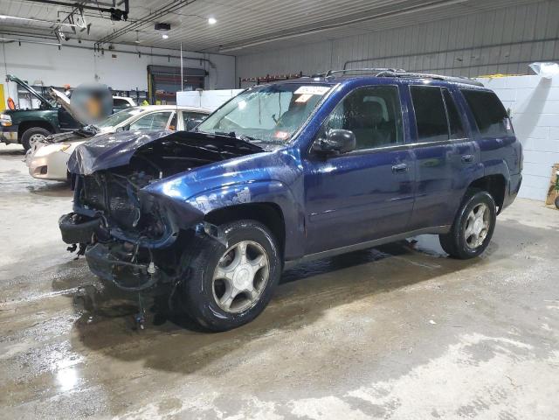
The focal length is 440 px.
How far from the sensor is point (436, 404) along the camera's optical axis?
235 cm

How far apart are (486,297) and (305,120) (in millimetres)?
2220

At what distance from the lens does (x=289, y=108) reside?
3.53 m

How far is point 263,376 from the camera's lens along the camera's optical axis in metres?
2.54

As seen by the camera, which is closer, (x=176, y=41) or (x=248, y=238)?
(x=248, y=238)

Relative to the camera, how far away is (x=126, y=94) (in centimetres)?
2158

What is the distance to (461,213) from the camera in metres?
4.40

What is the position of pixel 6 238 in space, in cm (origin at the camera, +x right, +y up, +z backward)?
(-321, -33, -515)

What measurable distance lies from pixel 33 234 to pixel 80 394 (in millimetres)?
3564

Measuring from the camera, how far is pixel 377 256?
15.7 feet

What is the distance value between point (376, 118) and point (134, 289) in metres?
2.28

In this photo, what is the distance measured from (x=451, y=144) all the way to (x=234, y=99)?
2099 mm

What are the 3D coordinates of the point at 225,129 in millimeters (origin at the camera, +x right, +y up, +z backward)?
(-479, 720, -3906)

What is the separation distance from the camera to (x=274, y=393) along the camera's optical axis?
2.39m

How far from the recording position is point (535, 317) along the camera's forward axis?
11.4 feet

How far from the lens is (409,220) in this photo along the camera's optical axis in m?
3.90

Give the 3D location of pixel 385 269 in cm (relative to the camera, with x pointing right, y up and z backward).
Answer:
(107, -59, -441)

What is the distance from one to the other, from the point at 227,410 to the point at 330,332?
3.52 feet

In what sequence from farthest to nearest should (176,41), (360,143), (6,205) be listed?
(176,41) > (6,205) > (360,143)

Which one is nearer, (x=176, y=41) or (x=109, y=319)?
(x=109, y=319)

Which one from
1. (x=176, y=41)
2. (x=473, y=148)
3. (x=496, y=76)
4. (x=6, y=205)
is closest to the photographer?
(x=473, y=148)

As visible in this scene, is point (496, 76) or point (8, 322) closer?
point (8, 322)

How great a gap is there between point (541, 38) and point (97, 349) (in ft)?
45.2
